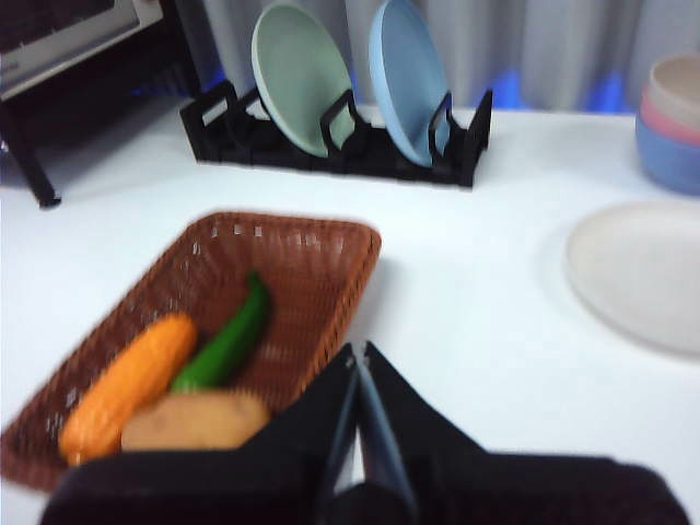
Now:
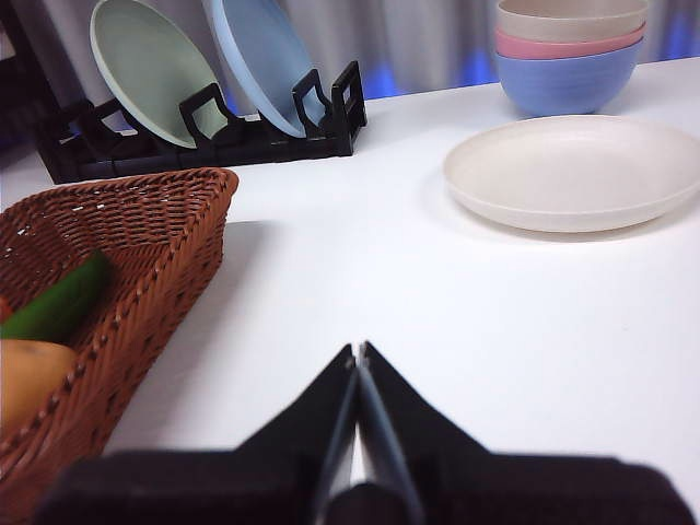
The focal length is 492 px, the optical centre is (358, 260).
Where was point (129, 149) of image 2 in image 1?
[264, 139]
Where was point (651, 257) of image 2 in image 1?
out of view
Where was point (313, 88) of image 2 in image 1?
[444, 112]
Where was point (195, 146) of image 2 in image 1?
[327, 155]
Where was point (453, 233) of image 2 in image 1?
[564, 319]
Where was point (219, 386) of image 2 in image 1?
hidden
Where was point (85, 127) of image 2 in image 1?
[229, 115]
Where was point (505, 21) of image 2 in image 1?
[656, 95]
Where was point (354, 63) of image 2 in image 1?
[489, 94]
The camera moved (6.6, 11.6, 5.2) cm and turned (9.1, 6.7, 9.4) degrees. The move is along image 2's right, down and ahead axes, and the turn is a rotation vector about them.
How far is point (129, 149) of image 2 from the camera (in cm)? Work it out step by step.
In image 1: (264, 139)
Lens distortion: small
With the camera's turn undone = (264, 139) rotated by (-9.1, -6.7, -9.4) degrees = (193, 238)
Disparity in y = 238 - 149 = 89 px
Pixels from centre = 238 - 260 = -22 px
Depth = (focal length * move down - pixels from centre * move ahead) / disparity = (492 * 11.6 - (-22) * 5.2) / 89 = (5707.2 - (-114.4)) / 89 = 5821.6 / 89 = 65.4 cm
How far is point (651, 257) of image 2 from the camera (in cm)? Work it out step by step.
In image 1: out of view, so can't triangulate
Estimated depth: about 32.0 cm
